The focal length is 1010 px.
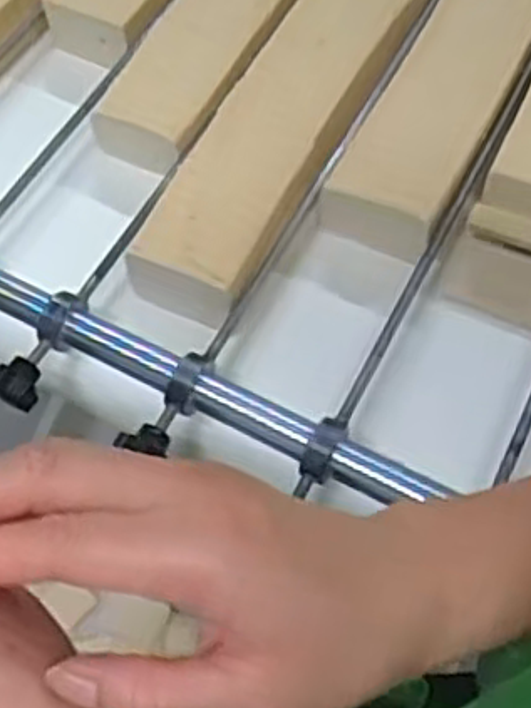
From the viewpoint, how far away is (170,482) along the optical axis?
27.2 cm

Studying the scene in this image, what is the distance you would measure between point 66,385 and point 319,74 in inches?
11.56

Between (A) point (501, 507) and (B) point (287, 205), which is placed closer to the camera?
(A) point (501, 507)

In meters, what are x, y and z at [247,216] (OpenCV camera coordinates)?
(-0.012, -0.092, 0.670)

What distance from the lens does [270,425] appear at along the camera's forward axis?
606 mm

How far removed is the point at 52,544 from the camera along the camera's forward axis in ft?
0.848

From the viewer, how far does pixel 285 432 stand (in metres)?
0.601

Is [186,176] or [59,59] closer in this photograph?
[186,176]

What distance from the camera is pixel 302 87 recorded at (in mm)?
734

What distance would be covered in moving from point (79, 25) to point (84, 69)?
1.51 inches

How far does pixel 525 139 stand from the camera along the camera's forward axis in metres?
0.677

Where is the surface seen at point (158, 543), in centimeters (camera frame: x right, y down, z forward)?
(-2.8, 4.8, 26.1)

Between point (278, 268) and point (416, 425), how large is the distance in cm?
14.7

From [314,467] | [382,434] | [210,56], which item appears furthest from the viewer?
[210,56]

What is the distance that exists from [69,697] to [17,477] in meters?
0.060

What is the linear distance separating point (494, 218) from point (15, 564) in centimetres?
47.6

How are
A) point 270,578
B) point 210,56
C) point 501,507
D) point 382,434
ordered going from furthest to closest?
1. point 210,56
2. point 382,434
3. point 501,507
4. point 270,578

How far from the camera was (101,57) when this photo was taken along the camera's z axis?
798mm

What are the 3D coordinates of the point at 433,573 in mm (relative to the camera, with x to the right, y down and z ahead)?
(49, 64, 303)

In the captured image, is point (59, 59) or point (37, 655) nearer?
point (37, 655)

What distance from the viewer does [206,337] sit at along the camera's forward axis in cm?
68.4

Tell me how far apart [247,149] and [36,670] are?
48.6 cm

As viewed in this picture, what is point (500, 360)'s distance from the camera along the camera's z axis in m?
0.663
